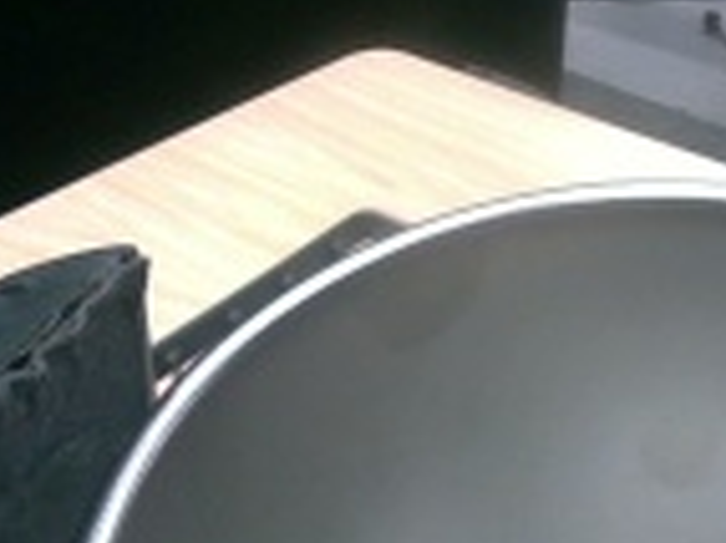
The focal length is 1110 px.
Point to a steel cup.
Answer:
(708,494)

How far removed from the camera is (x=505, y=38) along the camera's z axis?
5.598 ft

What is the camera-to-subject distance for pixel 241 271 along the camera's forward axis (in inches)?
19.40

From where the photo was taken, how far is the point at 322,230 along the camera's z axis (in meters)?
0.515

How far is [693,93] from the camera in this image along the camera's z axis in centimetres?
188.1

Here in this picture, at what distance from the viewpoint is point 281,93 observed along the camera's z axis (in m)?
0.625

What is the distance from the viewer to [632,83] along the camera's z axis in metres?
1.932

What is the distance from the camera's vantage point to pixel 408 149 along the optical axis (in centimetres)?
56.7
